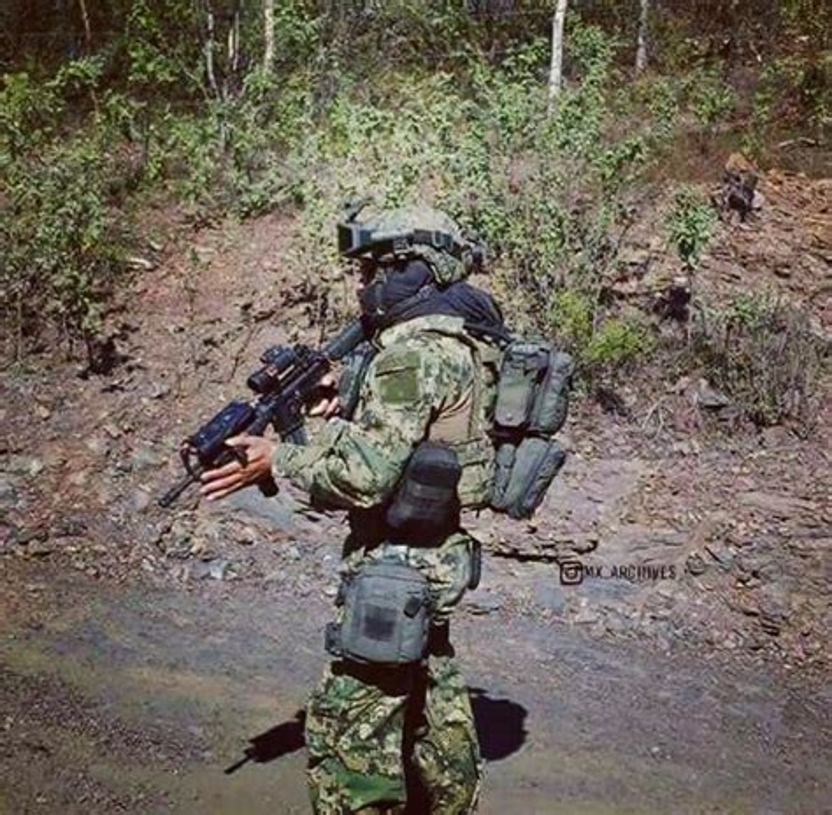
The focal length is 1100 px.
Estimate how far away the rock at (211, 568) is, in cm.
612.5
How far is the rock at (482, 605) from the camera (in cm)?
592.6
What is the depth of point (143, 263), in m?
8.63
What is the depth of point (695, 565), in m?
6.06
